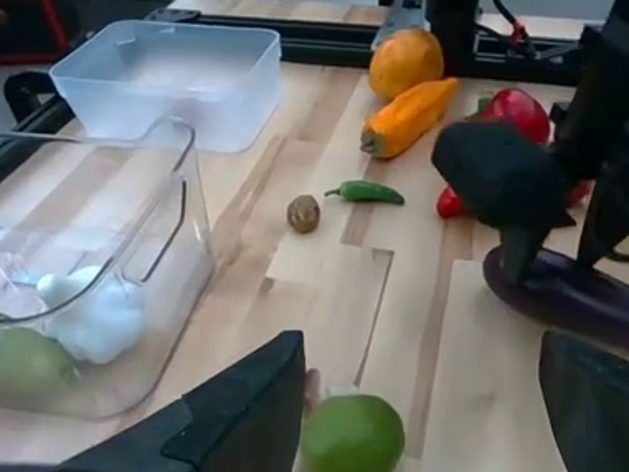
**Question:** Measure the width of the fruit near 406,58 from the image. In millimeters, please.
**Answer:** 52 mm

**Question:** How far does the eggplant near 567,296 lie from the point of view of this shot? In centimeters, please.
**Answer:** 33 cm

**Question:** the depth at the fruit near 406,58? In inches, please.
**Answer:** 20 in

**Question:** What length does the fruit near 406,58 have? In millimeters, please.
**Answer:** 77 mm

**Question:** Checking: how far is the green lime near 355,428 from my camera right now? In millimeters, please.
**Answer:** 262 mm

